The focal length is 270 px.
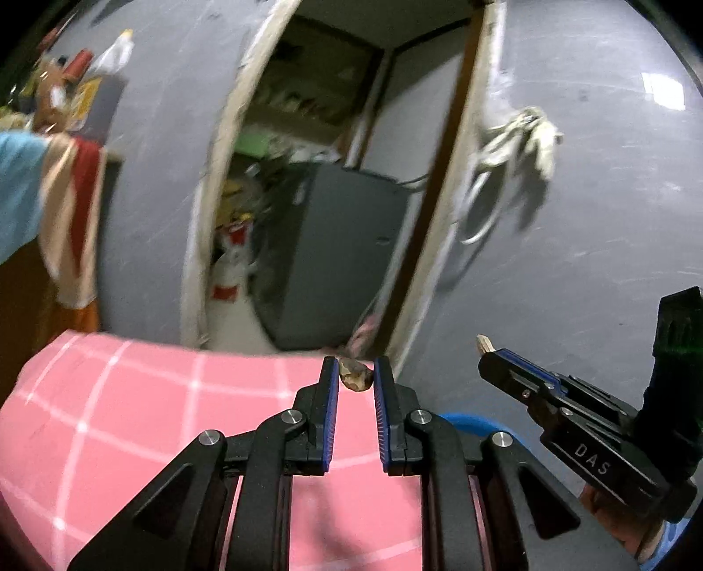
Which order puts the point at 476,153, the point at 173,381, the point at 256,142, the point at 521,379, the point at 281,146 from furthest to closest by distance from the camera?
the point at 281,146 > the point at 256,142 > the point at 476,153 > the point at 173,381 > the point at 521,379

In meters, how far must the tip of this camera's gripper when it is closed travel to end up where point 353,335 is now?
1.176

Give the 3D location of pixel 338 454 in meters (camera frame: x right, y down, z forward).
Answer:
(-0.015, 0.156, 0.232)

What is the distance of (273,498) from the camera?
47 mm

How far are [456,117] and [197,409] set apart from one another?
1.083m

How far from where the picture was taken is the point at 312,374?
1.127 ft

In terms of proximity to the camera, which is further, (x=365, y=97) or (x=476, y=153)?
(x=365, y=97)

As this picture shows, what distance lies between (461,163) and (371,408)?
0.824 metres

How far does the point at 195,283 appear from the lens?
1.876 ft

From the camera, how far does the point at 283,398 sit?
28.8 cm

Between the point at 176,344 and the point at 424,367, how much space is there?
0.879m

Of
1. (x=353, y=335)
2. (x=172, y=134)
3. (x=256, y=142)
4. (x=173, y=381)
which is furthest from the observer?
(x=256, y=142)

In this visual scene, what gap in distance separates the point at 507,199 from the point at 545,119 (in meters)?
0.325

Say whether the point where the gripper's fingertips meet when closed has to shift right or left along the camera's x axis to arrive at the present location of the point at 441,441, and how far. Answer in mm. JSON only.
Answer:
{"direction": "right", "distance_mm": 25}

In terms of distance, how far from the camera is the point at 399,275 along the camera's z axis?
3.275 ft

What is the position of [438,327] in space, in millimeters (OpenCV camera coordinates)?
(324, 118, 992)

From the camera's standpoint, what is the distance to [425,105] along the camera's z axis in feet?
3.815

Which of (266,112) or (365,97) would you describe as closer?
(266,112)

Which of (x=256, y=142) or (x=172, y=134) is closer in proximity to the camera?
(x=172, y=134)

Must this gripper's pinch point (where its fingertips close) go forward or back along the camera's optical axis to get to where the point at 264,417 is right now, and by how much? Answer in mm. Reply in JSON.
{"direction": "forward", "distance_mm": 121}

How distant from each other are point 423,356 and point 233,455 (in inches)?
41.02

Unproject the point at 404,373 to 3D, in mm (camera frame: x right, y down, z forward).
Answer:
(210, 316, 1059)

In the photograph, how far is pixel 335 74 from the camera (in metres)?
1.489

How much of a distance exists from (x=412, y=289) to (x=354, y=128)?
1.409 m

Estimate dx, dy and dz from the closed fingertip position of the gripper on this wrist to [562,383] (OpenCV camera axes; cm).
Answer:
(14.5, 2.6, 0.7)

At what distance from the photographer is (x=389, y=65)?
4.790ft

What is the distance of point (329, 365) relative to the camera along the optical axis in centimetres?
11.4
